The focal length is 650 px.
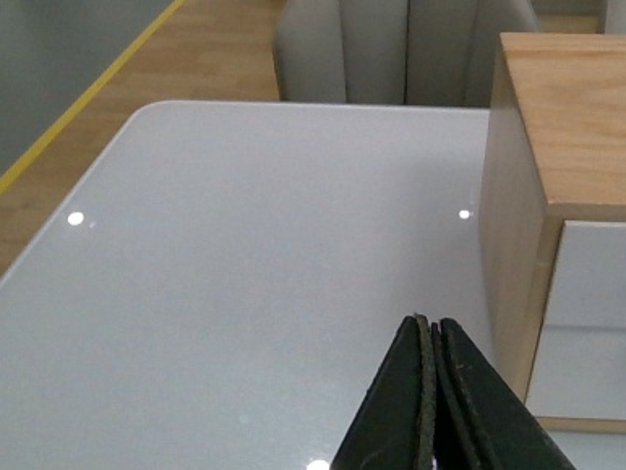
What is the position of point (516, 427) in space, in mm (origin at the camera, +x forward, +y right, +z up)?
(73, 23, -22)

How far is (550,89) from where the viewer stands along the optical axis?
1.491 ft

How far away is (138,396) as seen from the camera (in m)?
0.533

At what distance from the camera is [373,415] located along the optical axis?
0.250 ft

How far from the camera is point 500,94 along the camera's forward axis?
0.528m

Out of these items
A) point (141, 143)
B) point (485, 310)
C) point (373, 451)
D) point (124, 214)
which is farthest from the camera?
point (141, 143)

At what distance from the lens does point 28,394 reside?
0.540 metres

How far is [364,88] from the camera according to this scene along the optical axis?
1.042m

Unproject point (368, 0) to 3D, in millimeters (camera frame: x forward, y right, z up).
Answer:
(970, 86, 358)

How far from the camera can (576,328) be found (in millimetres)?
391

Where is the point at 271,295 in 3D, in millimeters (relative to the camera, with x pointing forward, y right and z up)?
(615, -38, -56)

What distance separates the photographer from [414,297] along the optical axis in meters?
0.598

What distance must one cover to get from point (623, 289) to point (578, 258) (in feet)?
0.125

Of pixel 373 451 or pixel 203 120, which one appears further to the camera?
pixel 203 120

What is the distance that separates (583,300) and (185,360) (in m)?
0.330

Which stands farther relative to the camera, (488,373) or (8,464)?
(8,464)

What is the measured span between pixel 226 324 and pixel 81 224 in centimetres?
23.4

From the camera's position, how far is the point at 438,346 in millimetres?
90

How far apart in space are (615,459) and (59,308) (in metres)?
0.485

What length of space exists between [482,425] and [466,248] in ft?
1.941

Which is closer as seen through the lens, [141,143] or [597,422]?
[597,422]

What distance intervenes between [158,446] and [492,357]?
0.886 feet

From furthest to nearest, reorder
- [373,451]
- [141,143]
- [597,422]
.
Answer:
1. [141,143]
2. [597,422]
3. [373,451]
